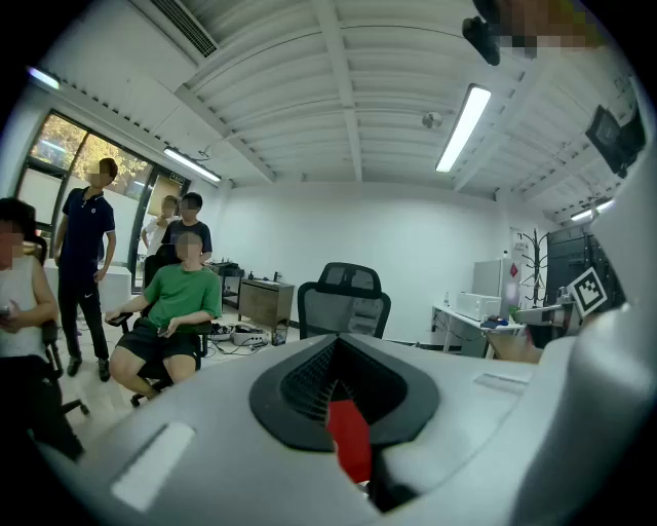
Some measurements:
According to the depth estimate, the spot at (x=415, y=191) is 2.2m from the camera.
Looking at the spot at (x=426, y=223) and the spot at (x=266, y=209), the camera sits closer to the spot at (x=426, y=223).
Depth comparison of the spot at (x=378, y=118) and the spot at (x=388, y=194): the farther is the spot at (x=388, y=194).
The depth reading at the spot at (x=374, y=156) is 2.0m.
